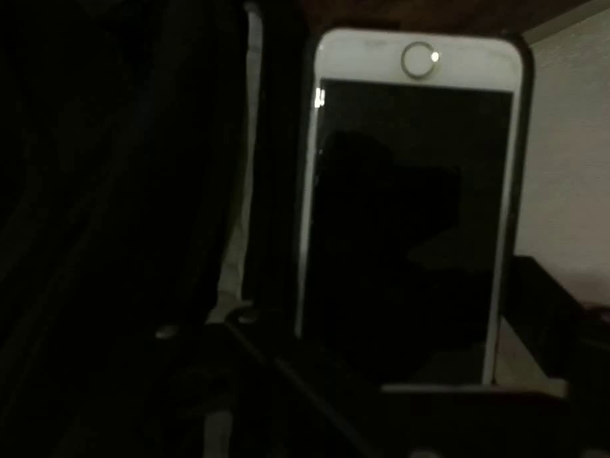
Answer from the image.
1. Would the phone have a smaller row number than the home button @ (419, 61) in an image array where row 0 is the top?
no
2. Suppose a fan blew on the phone from the side that faces away from the centre of the picture. Which way would it get pushed, left or right?
left
3. A person stands in front of the camera, facing it. Which of their hands, right or left, is nearer to the home button @ (419, 61)?
left
